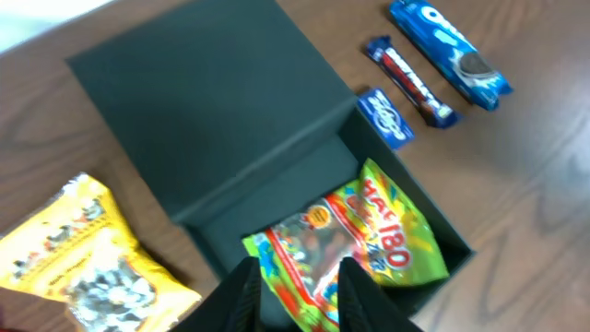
Question: Relative to the gripper in the camera image, which side does the yellow packet at (75,261) occupy, left or right?
A) left B) right
Answer: A

Question: To stretch a string straight from the camera to one object, which needs the longer string, the blue packet at (480,82) or the yellow packet at (75,261)?
A) the blue packet B) the yellow packet
Answer: A

Question: Counting the yellow packet at (75,261) and the blue packet at (480,82), how many lie further right in the image than the blue packet at (480,82): none or one?
A) one B) none
Answer: B

Question: Which wording, closer to or farther from, turns 'the yellow packet at (75,261) is ___ the lens than the blue packet at (480,82)' into a correct statement?
A) farther from B) closer to
Answer: B

Question: If this photo were placed immediately to the right of another photo, would the blue packet at (480,82) be closer to the join than to this photo's outer edge?
A) no B) yes
Answer: A

